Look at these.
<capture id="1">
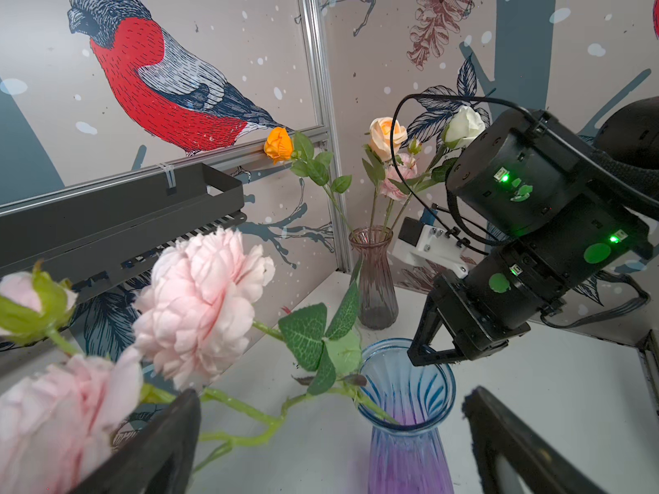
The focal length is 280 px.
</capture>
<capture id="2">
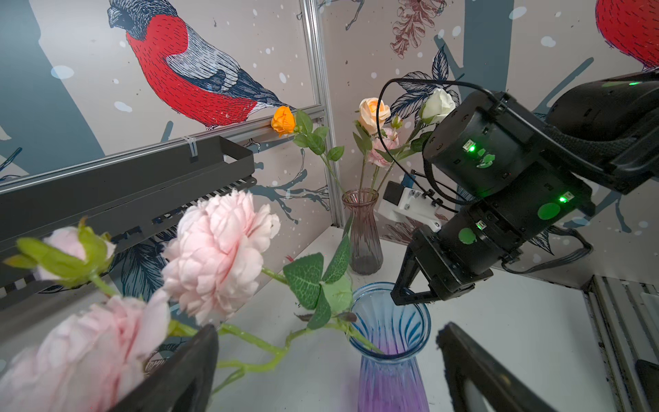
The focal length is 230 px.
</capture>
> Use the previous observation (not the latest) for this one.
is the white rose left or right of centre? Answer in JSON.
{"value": "right"}
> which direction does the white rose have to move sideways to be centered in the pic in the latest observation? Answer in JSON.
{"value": "left"}
